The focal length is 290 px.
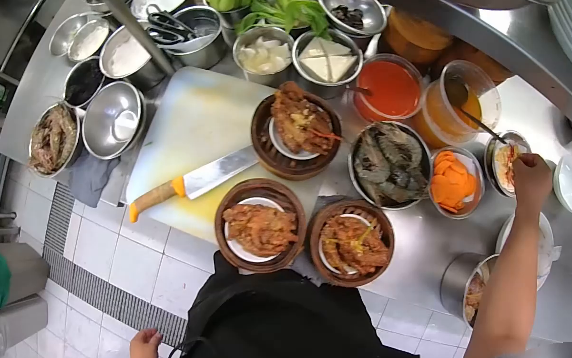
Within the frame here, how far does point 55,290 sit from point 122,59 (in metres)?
1.661

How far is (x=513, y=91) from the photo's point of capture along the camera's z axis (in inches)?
25.23

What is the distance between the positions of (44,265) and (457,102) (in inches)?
87.90

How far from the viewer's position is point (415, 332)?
1368 mm

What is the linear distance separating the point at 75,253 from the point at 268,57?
1650mm

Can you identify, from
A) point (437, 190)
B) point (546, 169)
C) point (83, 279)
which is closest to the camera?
point (546, 169)

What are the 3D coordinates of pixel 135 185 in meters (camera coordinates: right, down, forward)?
(-0.334, 0.006, 0.596)

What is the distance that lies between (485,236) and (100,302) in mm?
1931

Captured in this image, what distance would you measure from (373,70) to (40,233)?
2064 mm

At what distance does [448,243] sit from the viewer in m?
0.599

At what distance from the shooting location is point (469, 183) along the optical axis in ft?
1.887

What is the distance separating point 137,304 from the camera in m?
1.420

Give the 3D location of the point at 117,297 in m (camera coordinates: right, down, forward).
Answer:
(-1.030, 0.686, 1.461)

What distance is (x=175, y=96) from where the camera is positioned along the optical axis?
1.979 ft

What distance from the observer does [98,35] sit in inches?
25.12

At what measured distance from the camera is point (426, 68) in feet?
2.103

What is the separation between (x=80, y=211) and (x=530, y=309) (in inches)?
77.78

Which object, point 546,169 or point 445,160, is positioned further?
point 445,160

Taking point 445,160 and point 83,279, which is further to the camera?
point 83,279

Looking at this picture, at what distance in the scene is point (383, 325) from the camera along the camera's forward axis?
4.487 ft

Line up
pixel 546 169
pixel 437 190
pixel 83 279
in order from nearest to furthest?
pixel 546 169 < pixel 437 190 < pixel 83 279

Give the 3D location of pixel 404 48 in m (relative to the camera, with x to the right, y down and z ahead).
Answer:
(0.243, -0.279, 0.534)
